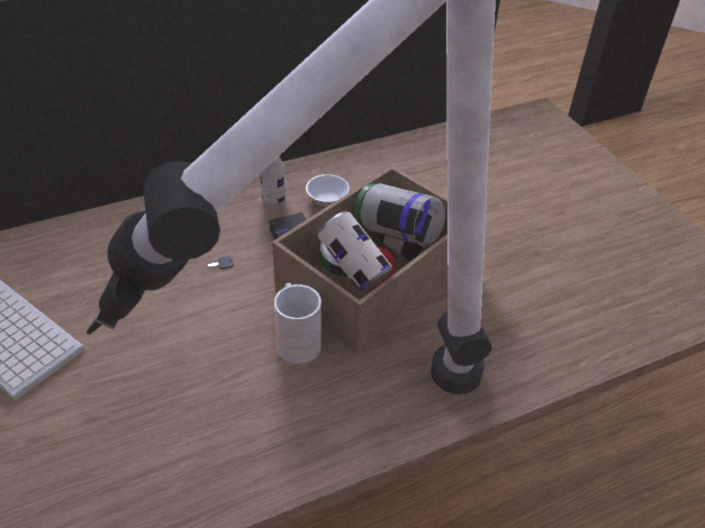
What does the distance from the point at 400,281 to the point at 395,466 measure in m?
0.29

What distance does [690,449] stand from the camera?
2.02 metres

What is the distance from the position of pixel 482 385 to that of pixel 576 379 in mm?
155

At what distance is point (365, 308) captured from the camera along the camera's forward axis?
1.16 meters

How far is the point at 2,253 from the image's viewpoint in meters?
1.36

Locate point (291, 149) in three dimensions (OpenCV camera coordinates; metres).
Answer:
(-0.157, -0.295, 1.916)

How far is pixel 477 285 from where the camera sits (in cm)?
101.5

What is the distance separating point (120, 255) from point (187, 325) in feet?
1.82

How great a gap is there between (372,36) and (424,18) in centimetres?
5.7

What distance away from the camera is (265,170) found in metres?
1.41

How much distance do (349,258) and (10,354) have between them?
0.56 meters

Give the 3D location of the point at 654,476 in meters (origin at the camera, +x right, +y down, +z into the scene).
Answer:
(0.800, 0.564, 1.957)

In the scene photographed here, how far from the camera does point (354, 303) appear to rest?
3.748ft

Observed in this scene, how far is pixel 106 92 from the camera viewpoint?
1.59m

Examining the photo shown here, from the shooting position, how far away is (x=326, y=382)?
46.25 inches

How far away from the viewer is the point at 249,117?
663 millimetres

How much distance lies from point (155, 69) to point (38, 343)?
696 mm

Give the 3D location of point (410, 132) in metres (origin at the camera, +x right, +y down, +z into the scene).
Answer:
(0.133, -0.300, 1.679)
